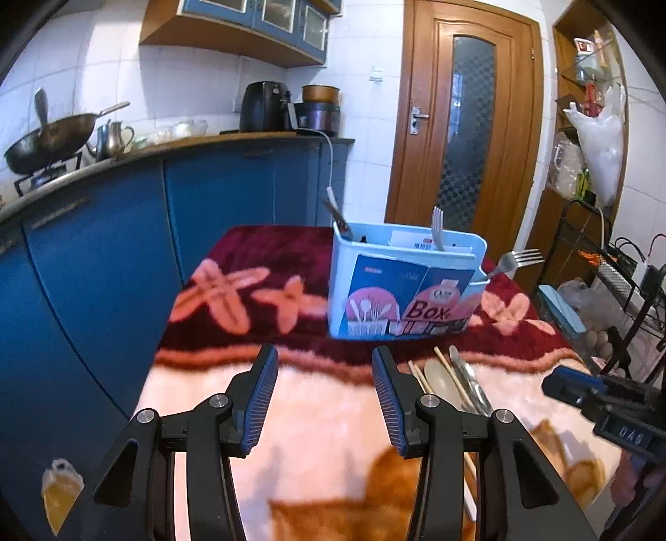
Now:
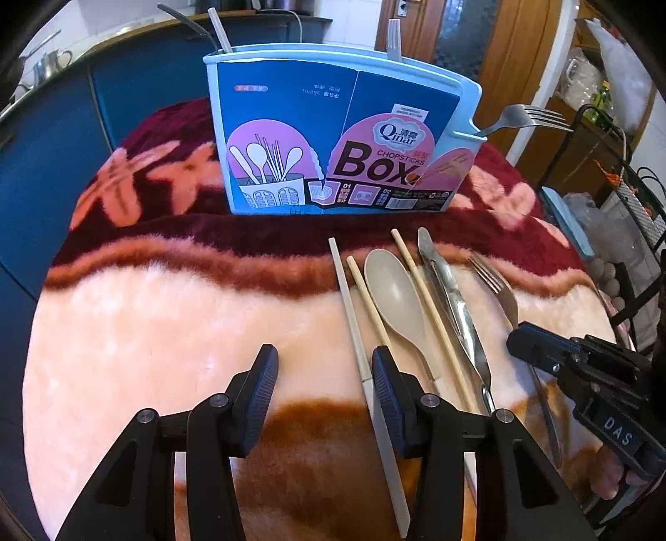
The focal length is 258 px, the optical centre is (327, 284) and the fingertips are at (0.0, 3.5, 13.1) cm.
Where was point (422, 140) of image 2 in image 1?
[454, 295]
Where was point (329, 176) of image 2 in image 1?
[402, 318]
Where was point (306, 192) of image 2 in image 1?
[387, 327]
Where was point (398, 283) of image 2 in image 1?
[443, 377]
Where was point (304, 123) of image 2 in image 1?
[396, 291]
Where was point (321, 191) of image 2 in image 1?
[396, 327]
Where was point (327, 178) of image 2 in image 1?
[401, 319]
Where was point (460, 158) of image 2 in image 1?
[474, 299]
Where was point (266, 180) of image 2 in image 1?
[365, 319]
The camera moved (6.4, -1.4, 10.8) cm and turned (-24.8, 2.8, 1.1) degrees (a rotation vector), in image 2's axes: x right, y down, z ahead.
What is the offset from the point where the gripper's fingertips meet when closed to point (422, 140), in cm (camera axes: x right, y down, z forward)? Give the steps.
Same point in image 1: (454, 295)
Lens distortion: too large to triangulate
Estimated depth ≈ 12.3 cm
Right of the camera ≈ 5.4 cm
Down from the camera ≈ -8.3 cm
Offset = (right, down, depth) − fingertips = (5.4, -8.3, 12.3) − (0.0, 3.5, 13.1) = (5.4, -11.8, -0.8) cm
Between the fingers? no
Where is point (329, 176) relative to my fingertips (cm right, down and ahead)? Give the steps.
Same point in image 1: (402, 318)
Lens distortion: small
Without the rotation = (402, 318) rotated by (24.8, -2.8, -1.1) degrees = (391, 203)
Shift in x = 391 − 329 = 62 px
Pixels from centre = 391 − 327 = 64 px
Depth = (focal length × move right − pixels from centre × move ahead) ÷ shift = (258 × 6.4 − 64 × 10.8) ÷ 62 = (1651.2 − 691.2) ÷ 62 = 960 ÷ 62 = 15.5 cm
Right of the camera ≈ 0.1 cm
Down from the camera ≈ -7.0 cm
Offset = (right, down, depth) − fingertips = (0.1, -7.0, 15.5) − (0.0, 3.5, 13.1) = (0.1, -10.5, 2.4) cm
Between the fingers? no
